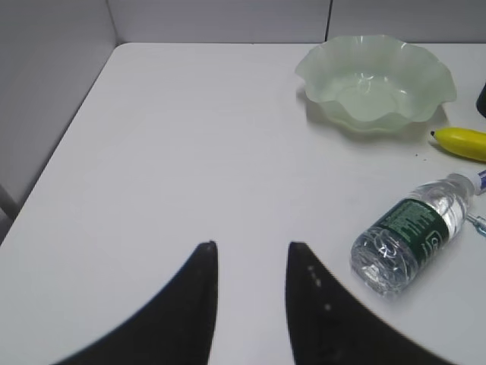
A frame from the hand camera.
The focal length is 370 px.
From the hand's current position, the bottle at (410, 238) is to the right.
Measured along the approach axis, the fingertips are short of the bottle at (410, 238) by 0.198 m.
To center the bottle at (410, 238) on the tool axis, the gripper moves 0.148 m to the right and 0.106 m down.
